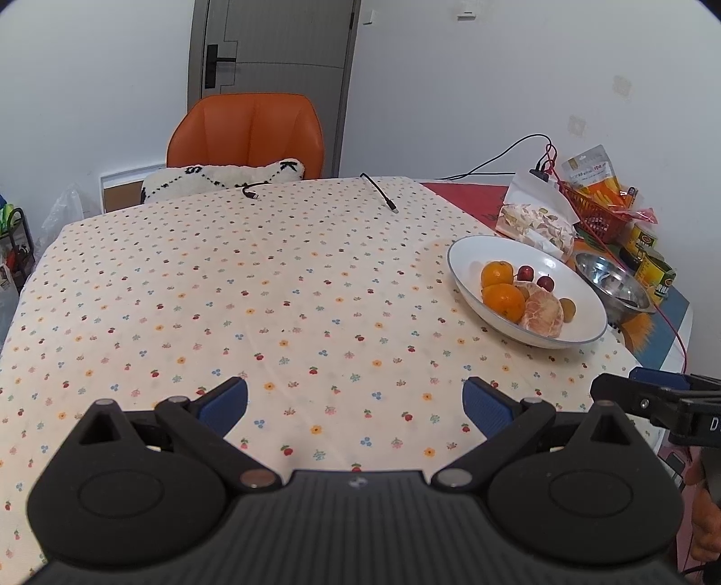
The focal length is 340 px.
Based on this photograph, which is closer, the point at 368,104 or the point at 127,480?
the point at 127,480

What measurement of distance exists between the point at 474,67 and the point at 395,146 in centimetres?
56.7

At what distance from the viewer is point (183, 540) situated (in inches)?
1.43

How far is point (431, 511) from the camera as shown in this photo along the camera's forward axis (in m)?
0.047

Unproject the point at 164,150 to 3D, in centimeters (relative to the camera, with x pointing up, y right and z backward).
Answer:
(75.8, -97.1, -136.4)

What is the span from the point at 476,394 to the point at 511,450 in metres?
0.068

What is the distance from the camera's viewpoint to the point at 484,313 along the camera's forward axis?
0.302 meters

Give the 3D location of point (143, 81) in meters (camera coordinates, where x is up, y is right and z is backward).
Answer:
(1.042, -1.015, -1.090)

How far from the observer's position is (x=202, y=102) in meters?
0.817

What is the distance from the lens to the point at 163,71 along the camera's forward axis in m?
1.111

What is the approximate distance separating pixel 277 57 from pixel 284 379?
1.750m

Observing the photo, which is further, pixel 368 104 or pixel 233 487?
pixel 368 104

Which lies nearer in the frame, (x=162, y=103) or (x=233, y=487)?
(x=233, y=487)

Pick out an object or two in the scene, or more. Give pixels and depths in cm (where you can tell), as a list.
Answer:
- orange chair (245, 131): 88.4 cm
- black cable (378, 191)

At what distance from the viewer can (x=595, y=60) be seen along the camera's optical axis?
563mm

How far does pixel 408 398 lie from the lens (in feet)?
0.810

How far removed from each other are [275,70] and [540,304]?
172.2cm

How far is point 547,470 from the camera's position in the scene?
0.171 feet
